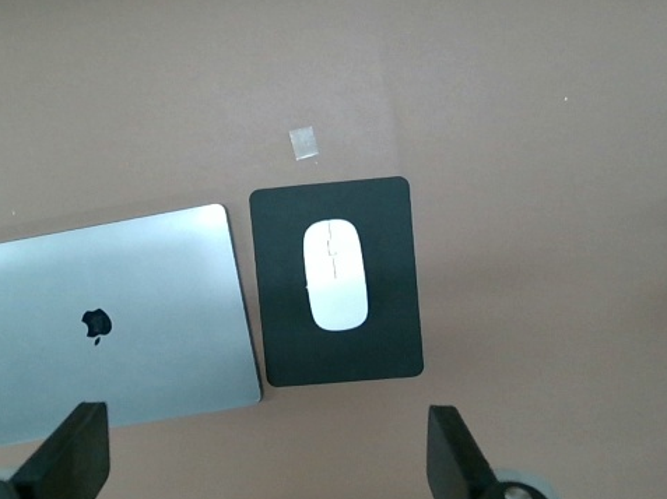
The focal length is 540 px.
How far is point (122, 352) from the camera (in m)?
0.56
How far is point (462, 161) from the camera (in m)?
0.55
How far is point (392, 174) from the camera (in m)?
0.55
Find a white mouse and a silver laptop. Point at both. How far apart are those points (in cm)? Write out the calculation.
White mouse: at (332, 248), depth ≈ 54.3 cm
Silver laptop: at (123, 312), depth ≈ 55.8 cm
Gap in the image plane ≈ 22.5 cm
Depth gap = 55.8 - 54.3 = 1.5 cm
Straight-line distance = √(gap in the image plane² + depth gap²) = √(22.5² + 1.5²) = 22.5 cm
